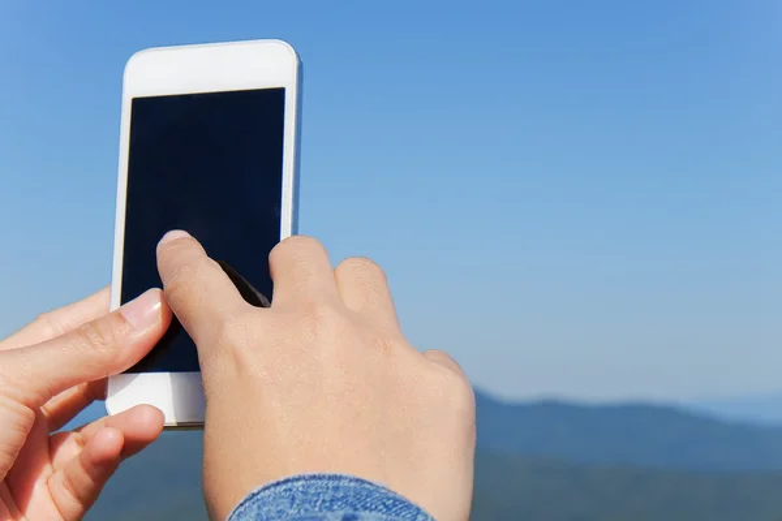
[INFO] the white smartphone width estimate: 2.3 inches
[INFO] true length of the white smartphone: 4.9 inches
